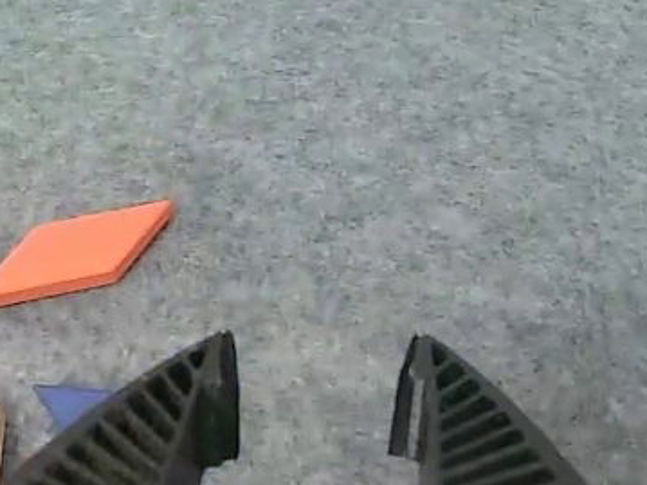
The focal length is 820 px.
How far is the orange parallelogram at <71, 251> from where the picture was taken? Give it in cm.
Its depth is about 28.1 cm.
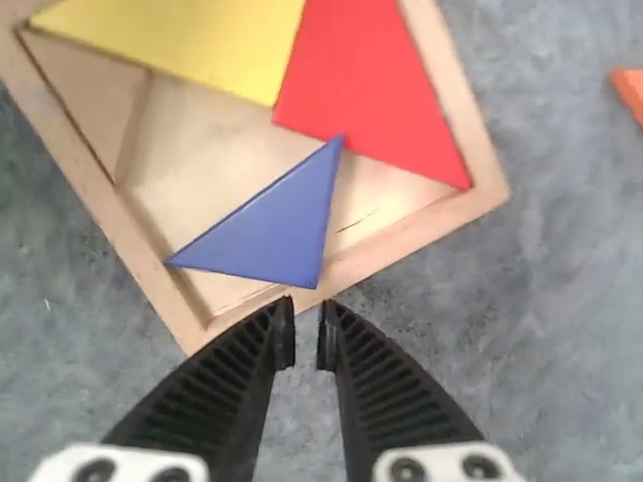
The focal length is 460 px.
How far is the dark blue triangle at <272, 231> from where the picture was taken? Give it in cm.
Its depth is about 15.0 cm.
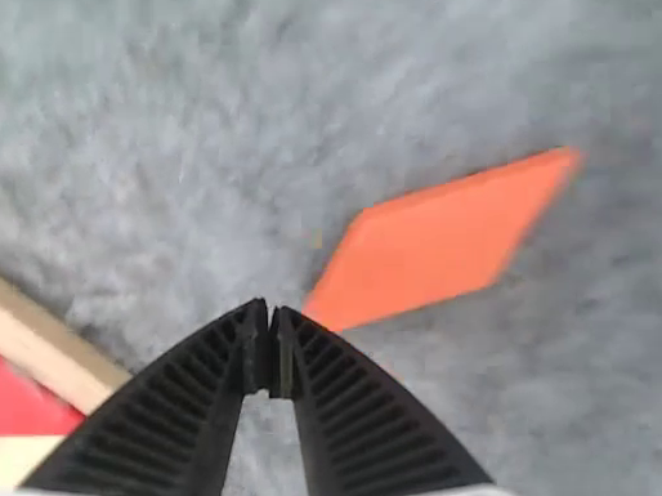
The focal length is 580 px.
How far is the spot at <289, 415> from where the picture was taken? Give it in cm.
Its depth is about 16.4 cm.
